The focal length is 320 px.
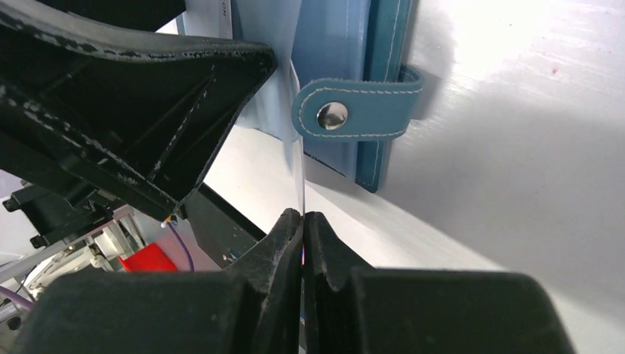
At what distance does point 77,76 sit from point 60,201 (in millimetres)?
361

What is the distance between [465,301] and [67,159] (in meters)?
0.104

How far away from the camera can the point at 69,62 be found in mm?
82

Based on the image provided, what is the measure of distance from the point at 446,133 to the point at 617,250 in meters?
0.062

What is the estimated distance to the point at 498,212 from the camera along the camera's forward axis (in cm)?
11.9

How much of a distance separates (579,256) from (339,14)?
0.119 m

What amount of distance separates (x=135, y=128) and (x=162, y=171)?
22mm

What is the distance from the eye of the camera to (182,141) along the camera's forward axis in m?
0.127

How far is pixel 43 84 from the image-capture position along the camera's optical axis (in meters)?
0.080

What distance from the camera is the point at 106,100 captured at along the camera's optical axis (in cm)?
9.6

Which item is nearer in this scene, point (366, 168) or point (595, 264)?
point (595, 264)

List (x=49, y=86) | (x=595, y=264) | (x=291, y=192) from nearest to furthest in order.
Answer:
(x=49, y=86)
(x=595, y=264)
(x=291, y=192)

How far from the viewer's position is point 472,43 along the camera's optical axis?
0.322ft

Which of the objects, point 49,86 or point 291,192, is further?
point 291,192

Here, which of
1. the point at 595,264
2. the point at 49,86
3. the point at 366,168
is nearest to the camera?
the point at 49,86

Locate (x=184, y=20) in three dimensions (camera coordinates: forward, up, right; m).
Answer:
(0.191, 0.094, -0.077)

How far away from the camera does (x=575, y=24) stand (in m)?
0.080

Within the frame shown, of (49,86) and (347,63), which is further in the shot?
(347,63)

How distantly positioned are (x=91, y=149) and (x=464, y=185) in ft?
0.418

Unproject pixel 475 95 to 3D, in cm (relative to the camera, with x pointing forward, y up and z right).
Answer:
(10.5, 2.7, 5.3)

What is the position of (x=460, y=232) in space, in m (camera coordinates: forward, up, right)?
(0.135, -0.024, 0.063)

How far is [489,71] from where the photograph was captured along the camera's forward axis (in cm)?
9.9

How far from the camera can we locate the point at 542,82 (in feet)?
0.298
